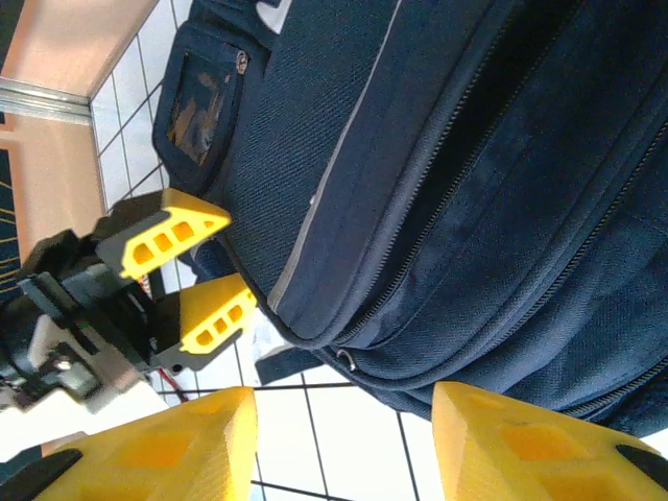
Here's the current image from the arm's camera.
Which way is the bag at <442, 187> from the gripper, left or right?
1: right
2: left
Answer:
1: right
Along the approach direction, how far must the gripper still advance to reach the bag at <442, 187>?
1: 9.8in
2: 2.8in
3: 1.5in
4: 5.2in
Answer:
2: 2.8in
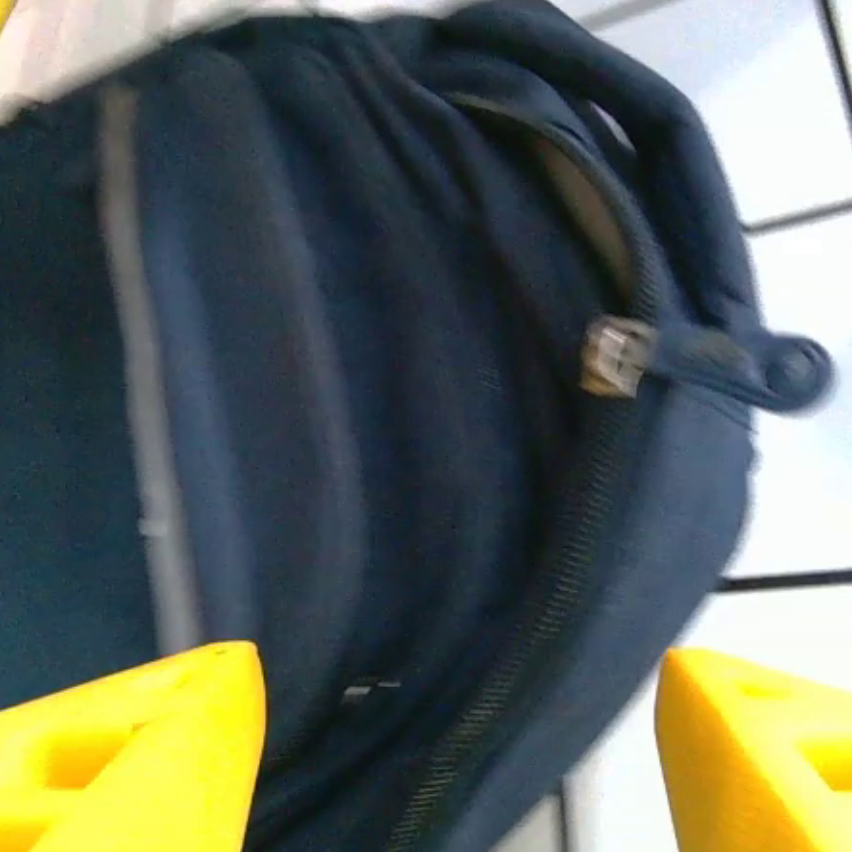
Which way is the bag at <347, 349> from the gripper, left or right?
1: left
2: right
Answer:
1: left
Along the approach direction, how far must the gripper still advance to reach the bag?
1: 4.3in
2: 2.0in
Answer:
1: 4.3in
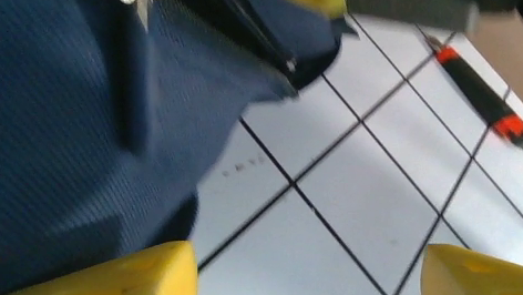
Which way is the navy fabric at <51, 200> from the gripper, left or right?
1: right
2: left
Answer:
2: left
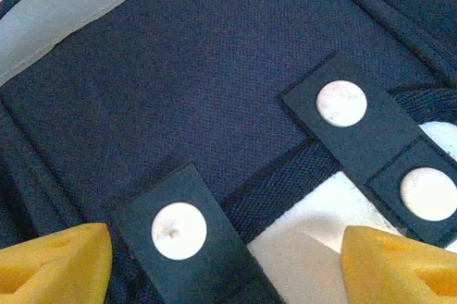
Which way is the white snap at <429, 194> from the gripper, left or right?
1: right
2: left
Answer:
1: right
